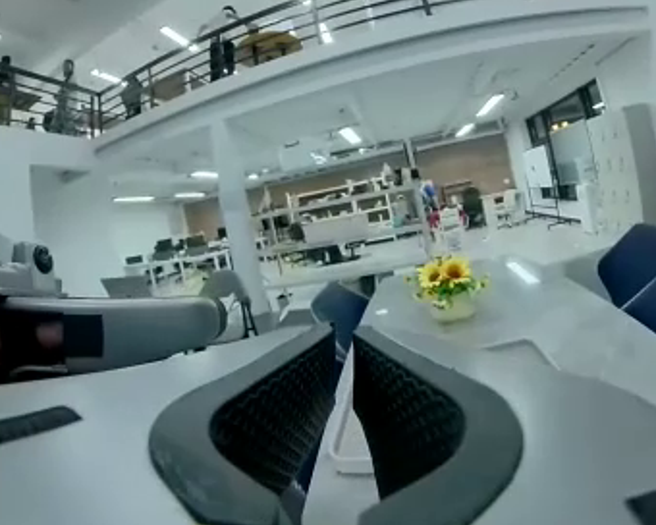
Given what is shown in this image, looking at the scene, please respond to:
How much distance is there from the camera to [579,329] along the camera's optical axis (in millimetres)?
549

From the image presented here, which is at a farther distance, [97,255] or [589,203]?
[97,255]

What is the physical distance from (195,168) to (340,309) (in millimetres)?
4756

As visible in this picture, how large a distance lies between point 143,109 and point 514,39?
16.073ft

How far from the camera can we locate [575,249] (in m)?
3.35

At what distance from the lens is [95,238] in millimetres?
4219

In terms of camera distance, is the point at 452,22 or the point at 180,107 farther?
the point at 180,107

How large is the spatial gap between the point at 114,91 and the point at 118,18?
118.4 centimetres

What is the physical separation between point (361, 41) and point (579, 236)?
4346mm

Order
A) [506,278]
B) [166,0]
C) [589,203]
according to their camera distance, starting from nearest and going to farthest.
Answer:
[506,278] → [166,0] → [589,203]

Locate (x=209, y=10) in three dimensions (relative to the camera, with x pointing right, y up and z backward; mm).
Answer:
(-1928, 3714, -3220)

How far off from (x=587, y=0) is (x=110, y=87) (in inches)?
264.39

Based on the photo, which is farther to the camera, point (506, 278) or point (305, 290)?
point (305, 290)

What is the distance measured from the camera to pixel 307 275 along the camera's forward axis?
13.046 feet

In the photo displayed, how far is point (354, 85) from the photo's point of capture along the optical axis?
283.1cm

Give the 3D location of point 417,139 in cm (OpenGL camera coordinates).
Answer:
(201.6, 266.4, -588.5)

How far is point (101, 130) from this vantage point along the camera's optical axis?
363.8 cm

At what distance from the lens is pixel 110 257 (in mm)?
4500

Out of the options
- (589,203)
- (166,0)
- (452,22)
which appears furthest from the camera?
(589,203)

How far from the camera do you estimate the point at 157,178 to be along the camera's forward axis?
4580 mm

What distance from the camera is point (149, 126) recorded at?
10.641 ft

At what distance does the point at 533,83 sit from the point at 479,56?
2.51 meters

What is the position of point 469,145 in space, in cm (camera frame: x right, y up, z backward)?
(313.3, 243.8, -558.5)
